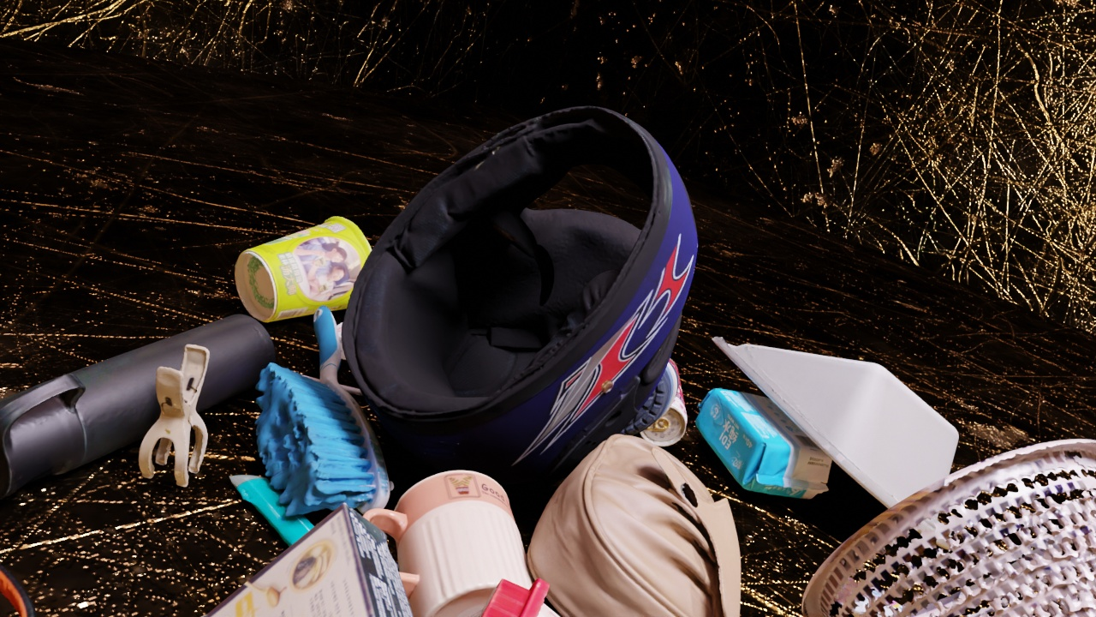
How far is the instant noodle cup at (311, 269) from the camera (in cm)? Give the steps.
Edge pixels: (240, 298), (371, 248)
Physical span across the line of sight ~ 15.7 cm
Apparent span = sqrt((371 - 240)**2 + (298 - 248)**2) = 140 px
Focal length ~ 790 px
Depth = focal length * physical span / apparent span = 790 * 15.7 / 140 = 88.6 cm
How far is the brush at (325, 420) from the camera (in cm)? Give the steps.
Edge pixels: (319, 307), (383, 507)
Physical span across the line of sight ~ 18.3 cm
Apparent span = sqrt((383 - 319)**2 + (507 - 307)**2) = 210 px
Depth = focal length * physical span / apparent span = 790 * 18.3 / 210 = 68.8 cm
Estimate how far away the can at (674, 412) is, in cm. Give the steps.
Edge pixels: (674, 361), (642, 439)
Physical span across the line of sight ~ 9.3 cm
Apparent span = sqrt((674 - 642)**2 + (439 - 361)**2) = 84 px
Depth = focal length * physical span / apparent span = 790 * 9.3 / 84 = 87.5 cm
